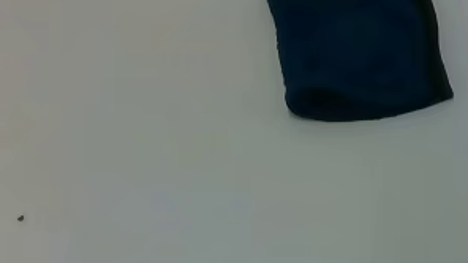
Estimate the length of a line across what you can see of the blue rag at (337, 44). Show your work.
Physical size: about 10.6 cm
Opposite edges: (278, 56), (436, 25)
Size in pixels = sqrt((436 - 278)^2 + (56 - 25)^2) = 161 px
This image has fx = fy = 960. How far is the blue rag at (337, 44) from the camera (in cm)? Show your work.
Distance = focal length * physical size / size in pixels = 960 * 10.6 / 161 = 63.2 cm
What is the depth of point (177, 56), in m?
0.635
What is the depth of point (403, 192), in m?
0.576
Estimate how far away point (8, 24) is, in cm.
65.5
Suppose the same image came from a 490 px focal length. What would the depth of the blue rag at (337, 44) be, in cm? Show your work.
Distance = focal length * physical size / size in pixels = 490 * 10.6 / 161 = 32.3 cm
